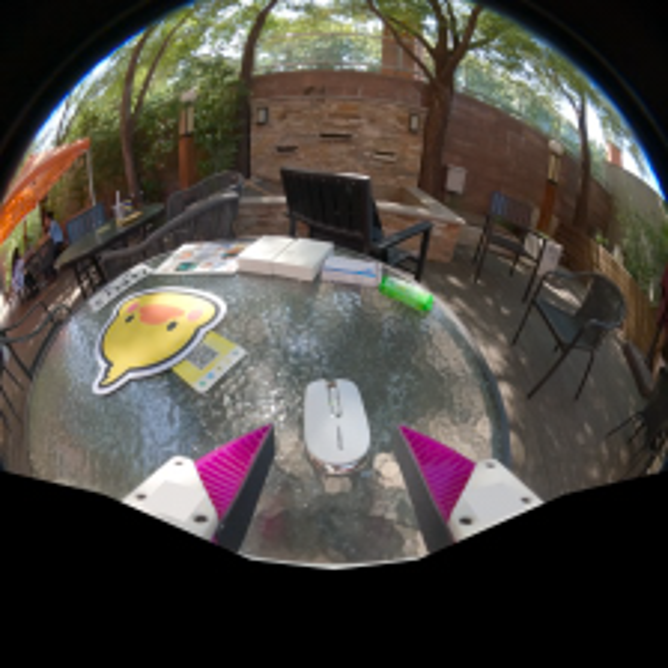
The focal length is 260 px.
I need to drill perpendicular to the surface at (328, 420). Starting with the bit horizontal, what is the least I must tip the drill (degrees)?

84 degrees.

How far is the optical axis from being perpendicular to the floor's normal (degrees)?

41 degrees.

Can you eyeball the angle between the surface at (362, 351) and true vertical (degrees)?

90 degrees.

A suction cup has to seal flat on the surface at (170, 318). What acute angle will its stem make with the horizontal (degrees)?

90 degrees.

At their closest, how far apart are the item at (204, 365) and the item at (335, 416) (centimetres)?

9.7cm.

